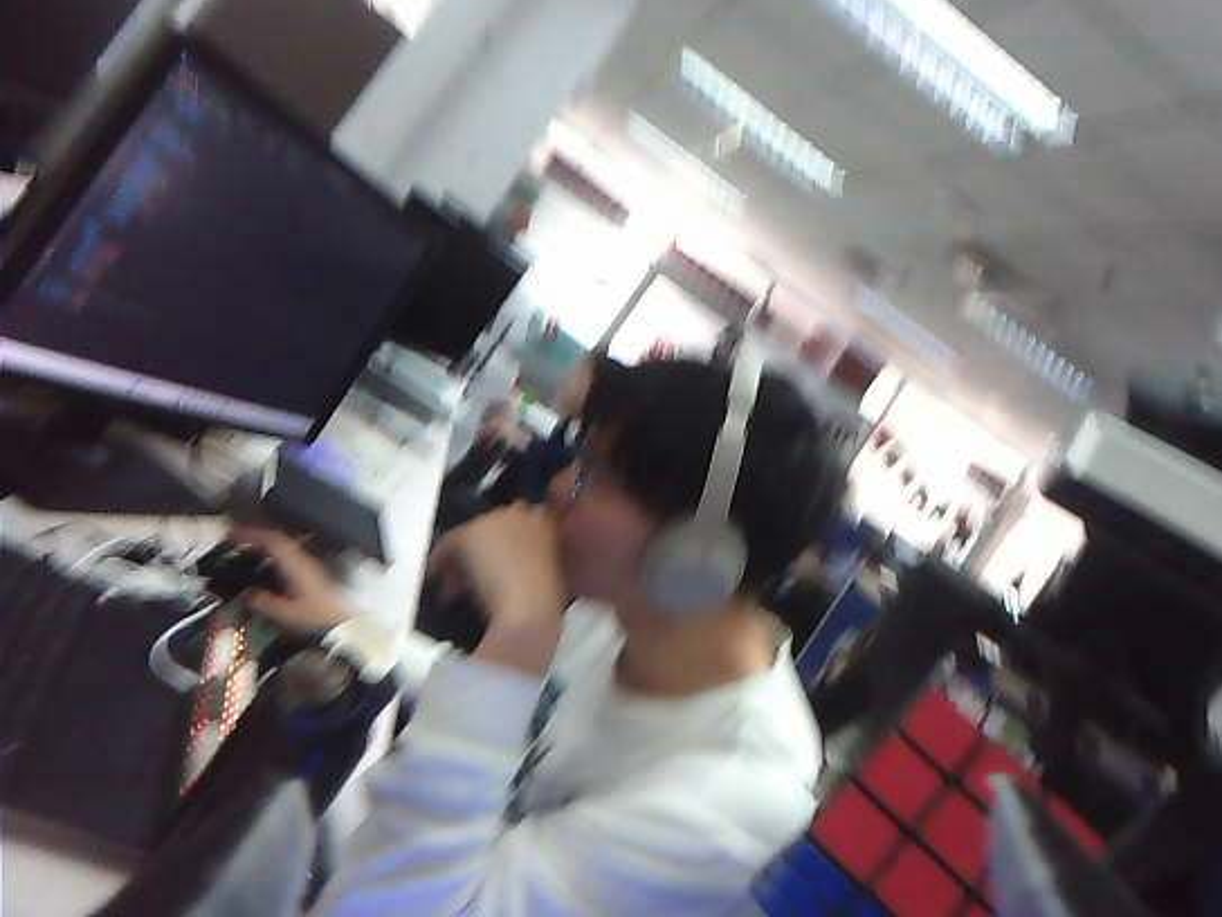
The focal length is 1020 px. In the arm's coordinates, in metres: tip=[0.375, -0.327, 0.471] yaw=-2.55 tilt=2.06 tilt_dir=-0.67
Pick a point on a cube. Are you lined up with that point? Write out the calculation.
Cube: at (910, 828)
Where the gripper would land, going straight down: below the image
Error right in the image: about 0.080 m
Error up in the image: about 0.175 m
Image right, in the arm's axes = (cos(yaw), sin(yaw)) = (cos(-2.55), sin(-2.55)) = (-0.830, -0.558)
Image up, in the arm's axes = (-sin(yaw), cos(yaw)) = (0.558, -0.830)
Move = error right * image right + error up * image up = 0.080 * (-0.830, -0.558) + 0.175 * (0.558, -0.830) = (0.031, -0.190) m
Target = tip + move = (0.375, -0.327) + (0.031, -0.190) = (0.406, -0.517) m
Distance to move = sqrt(0.031^2 + (-0.190)^2) = 0.193 m
Lined up (within 0.02 m)? 0.193 >= 0.02, so no
